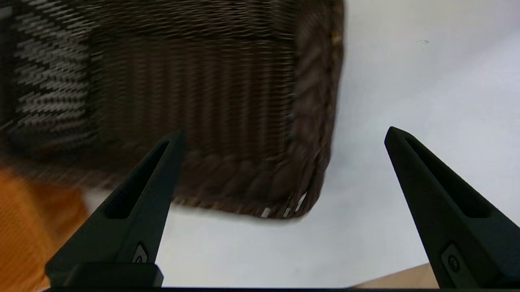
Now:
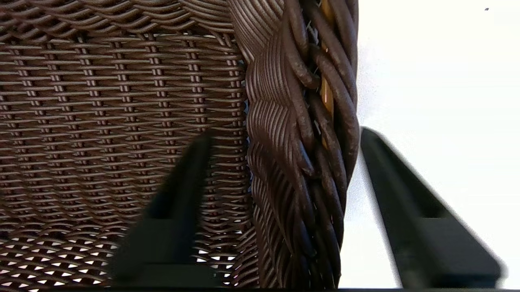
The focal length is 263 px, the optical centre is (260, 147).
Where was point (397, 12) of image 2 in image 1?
[378, 46]
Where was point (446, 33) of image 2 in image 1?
[409, 60]
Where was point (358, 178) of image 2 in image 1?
[353, 154]
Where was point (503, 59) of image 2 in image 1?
[447, 78]
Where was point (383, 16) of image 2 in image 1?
[369, 47]
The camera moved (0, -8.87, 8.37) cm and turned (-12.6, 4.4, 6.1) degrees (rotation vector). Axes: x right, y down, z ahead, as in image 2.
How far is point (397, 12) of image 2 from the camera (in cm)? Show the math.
Match in image 1: (378, 46)
Lens distortion: small
With the camera's turn undone = (378, 46) rotated by (12.6, -4.4, -6.1) degrees = (352, -36)
Parallax in y = -36 - 12 = -48 px
Pixels from centre = -36 - 147 = -183 px
Depth = (focal length × move down - pixels from centre × move ahead) / parallax = (263 × (-8.87) - (-183) × 8.37) / (-48) = (-2332.81 - (-1531.71)) / (-48) = -801.1 / (-48) = 16.7 cm
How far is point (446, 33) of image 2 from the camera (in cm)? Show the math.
Match in image 1: (409, 60)
Lens distortion: small
With the camera's turn undone = (409, 60) rotated by (12.6, -4.4, -6.1) degrees = (384, -21)
Parallax in x = 384 - 446 = -62 px
Pixels from centre = 384 - 260 = 124 px
Depth = (focal length × move right - pixels from centre × move ahead) / parallax = (263 × 0 - 124 × 8.37) / (-62) = (0 - 1037.88) / (-62) = -1037.88 / (-62) = 16.7 cm
